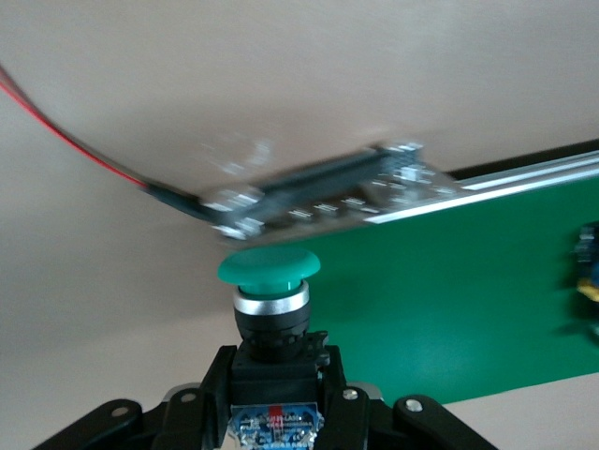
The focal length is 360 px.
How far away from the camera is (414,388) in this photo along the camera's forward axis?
0.24 metres

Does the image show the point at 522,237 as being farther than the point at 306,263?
Yes

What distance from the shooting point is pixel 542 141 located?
0.25m

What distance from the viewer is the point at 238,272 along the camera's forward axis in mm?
135

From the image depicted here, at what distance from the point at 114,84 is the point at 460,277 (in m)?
0.23

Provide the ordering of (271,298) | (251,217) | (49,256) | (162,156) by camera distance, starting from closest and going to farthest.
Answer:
(271,298) → (251,217) → (162,156) → (49,256)

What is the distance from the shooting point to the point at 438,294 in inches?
8.36

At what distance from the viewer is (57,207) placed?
24.8 cm

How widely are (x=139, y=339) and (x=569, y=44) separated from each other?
37.2 cm

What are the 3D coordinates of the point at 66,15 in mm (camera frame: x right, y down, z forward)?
(-132, -120, 202)

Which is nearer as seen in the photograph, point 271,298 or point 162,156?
point 271,298

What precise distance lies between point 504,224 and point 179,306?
0.23 m

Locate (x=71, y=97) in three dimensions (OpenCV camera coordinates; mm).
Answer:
(-141, -80, 220)

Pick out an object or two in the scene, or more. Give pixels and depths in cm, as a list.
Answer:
- green-capped push-button switch (270, 310): 12.9 cm

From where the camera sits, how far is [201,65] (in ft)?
0.71

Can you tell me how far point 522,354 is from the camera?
0.23 m

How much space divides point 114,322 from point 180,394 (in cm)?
20.6

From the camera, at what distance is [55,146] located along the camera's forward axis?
0.758 ft
